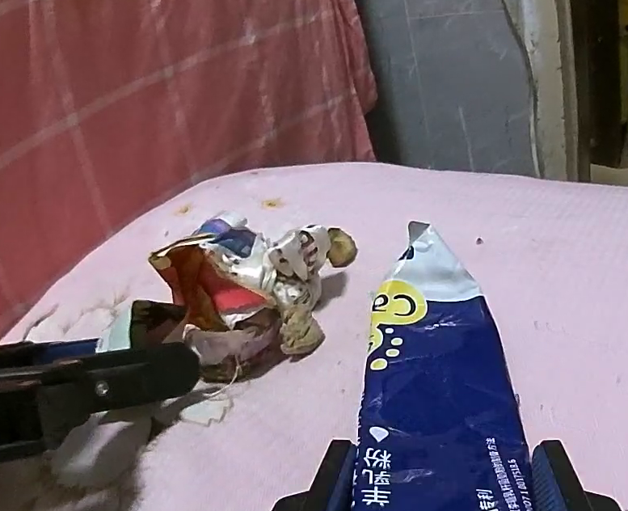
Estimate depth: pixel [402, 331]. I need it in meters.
Approximately 0.153 m
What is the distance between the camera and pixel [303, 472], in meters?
Approximately 0.131 m
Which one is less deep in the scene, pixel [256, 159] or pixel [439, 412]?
Pixel [439, 412]
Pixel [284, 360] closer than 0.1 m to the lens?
No
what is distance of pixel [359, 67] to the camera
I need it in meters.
Approximately 0.618 m
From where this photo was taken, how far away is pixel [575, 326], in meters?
Approximately 0.147 m
